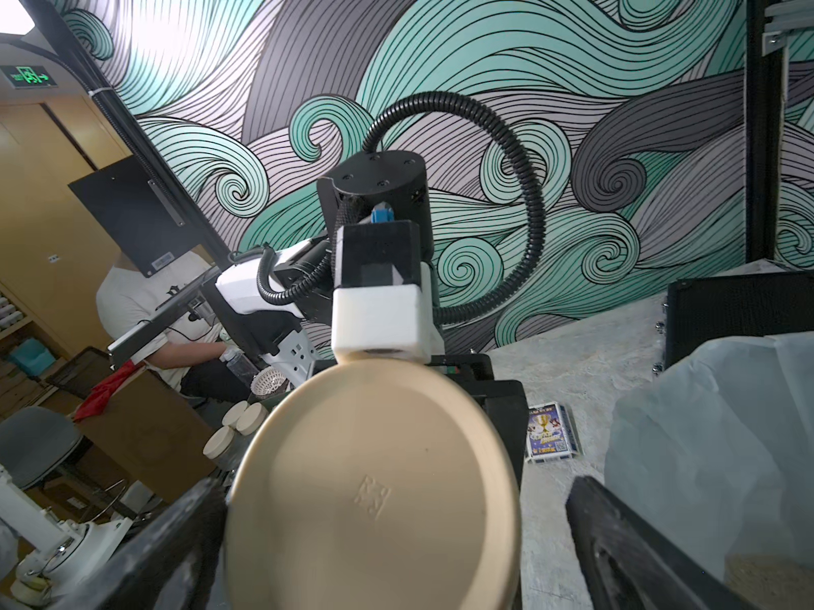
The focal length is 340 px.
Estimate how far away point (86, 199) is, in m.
0.788
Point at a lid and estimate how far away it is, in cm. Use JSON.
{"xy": [374, 517], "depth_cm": 8.9}
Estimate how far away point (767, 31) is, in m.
0.515
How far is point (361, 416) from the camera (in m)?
0.104
